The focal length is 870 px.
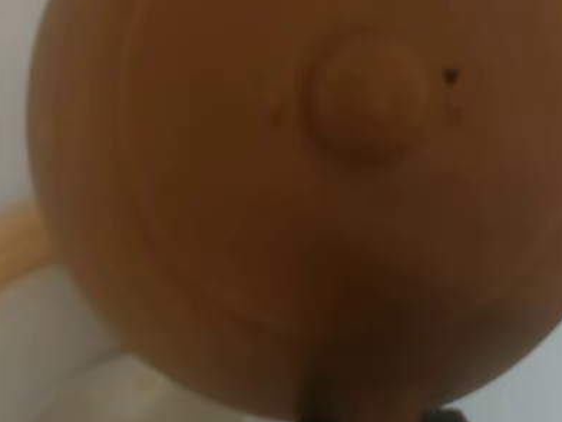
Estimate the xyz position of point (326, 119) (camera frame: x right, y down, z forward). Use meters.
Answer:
(0.007, -0.014, 0.139)

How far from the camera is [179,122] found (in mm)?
138

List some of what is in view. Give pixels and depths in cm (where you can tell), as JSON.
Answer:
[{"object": "lid knob", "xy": [370, 99]}, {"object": "teapot", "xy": [340, 144], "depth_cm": 13.9}]

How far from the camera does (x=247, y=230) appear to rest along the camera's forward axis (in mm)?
137

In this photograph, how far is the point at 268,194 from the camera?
137 mm

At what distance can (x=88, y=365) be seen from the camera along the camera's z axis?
0.568ft

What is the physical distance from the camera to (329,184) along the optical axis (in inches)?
5.46

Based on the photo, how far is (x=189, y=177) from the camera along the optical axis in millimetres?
137

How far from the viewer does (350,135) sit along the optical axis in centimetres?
13.9

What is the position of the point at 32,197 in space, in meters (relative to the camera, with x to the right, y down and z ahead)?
(-0.053, -0.003, 0.193)

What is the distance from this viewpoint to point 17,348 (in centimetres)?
17.8
